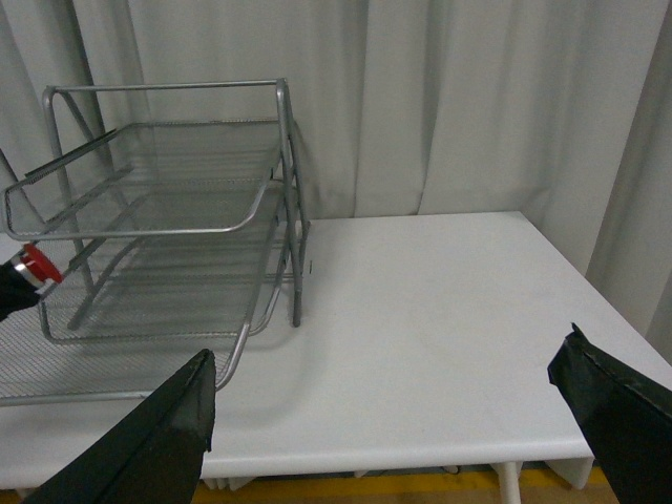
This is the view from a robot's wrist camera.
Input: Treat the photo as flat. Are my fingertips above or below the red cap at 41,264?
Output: below
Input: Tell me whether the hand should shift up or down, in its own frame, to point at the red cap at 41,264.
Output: down
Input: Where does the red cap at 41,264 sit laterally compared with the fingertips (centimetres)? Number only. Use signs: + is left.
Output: +25.8
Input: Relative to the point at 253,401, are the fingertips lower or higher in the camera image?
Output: higher
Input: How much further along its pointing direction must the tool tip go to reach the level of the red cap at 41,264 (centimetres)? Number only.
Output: 22.3
